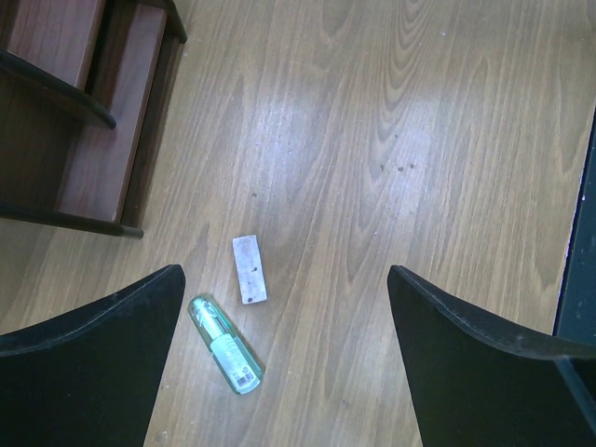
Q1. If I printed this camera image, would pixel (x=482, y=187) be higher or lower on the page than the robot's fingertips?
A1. higher

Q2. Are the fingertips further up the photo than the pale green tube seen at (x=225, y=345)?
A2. yes

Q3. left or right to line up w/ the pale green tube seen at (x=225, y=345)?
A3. left

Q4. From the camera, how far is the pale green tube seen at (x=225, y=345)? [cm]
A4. roughly 28.9 cm

